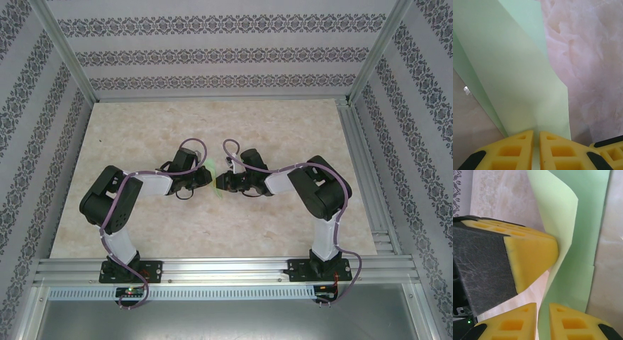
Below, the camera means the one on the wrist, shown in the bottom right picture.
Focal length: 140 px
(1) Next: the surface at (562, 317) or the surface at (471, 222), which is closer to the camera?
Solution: The surface at (562, 317)
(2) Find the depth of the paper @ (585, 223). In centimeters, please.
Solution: 9.2 cm
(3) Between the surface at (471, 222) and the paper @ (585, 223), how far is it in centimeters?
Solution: 7.4 cm
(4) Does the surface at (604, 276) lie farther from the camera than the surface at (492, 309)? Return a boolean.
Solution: False
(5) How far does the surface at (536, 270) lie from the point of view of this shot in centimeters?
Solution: 8.6 cm
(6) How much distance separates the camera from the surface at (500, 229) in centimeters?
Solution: 8.7 cm
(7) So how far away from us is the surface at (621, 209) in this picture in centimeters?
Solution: 7.3 cm
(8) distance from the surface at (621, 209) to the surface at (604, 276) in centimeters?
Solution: 3.8 cm
